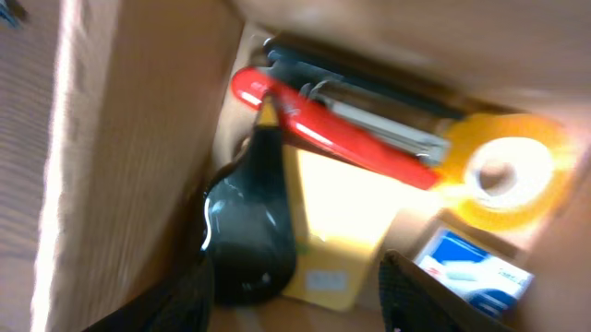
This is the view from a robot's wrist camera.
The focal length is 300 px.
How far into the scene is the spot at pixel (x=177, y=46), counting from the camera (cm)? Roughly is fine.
8 cm.
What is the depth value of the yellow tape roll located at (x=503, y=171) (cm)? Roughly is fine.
14 cm.
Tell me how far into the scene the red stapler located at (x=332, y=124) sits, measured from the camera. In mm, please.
131 mm.
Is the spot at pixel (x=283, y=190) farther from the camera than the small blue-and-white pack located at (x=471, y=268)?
No.
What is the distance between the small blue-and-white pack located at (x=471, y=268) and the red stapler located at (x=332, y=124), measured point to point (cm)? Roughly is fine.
10 cm.
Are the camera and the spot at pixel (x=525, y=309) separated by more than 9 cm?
Yes.
